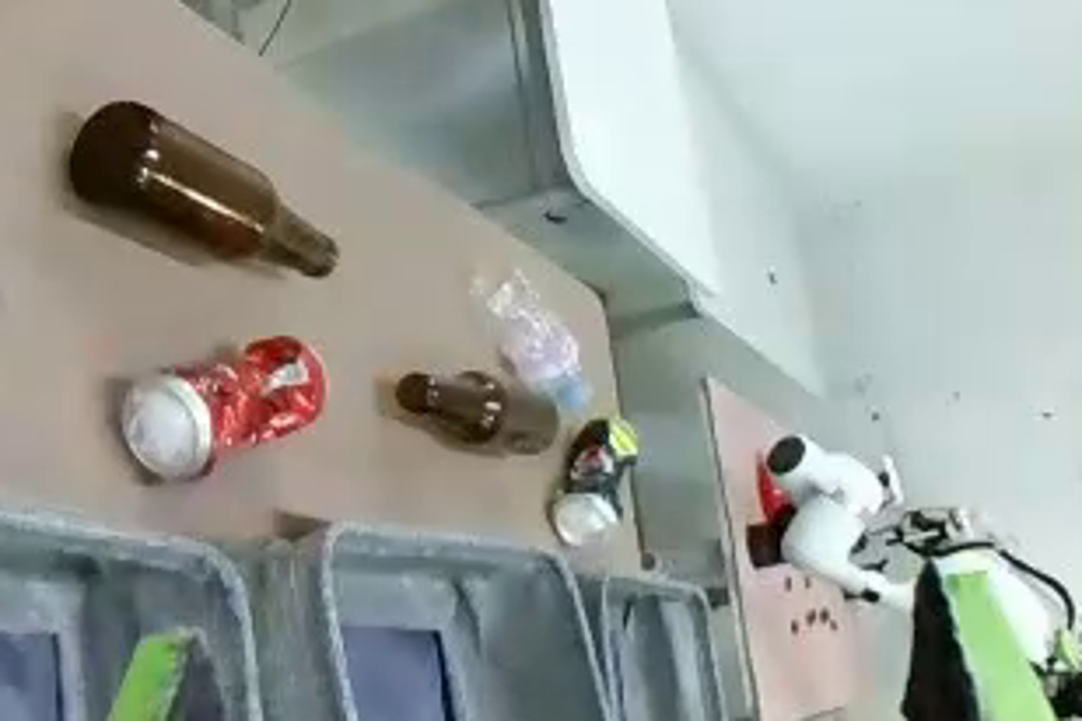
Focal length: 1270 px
Let me know whether the brown bottle at [134, 159] exceeds 4 inches in width. No.
